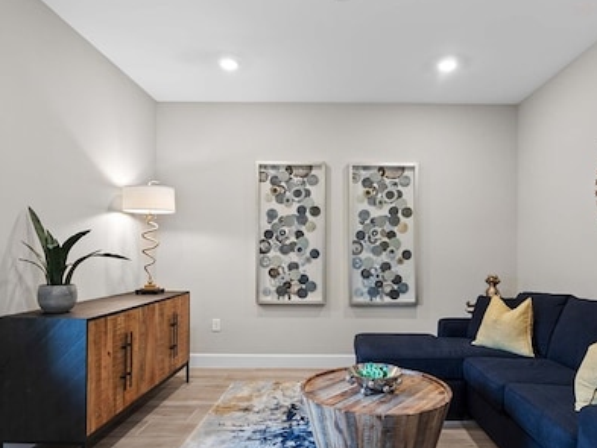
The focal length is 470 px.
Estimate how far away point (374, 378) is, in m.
2.42
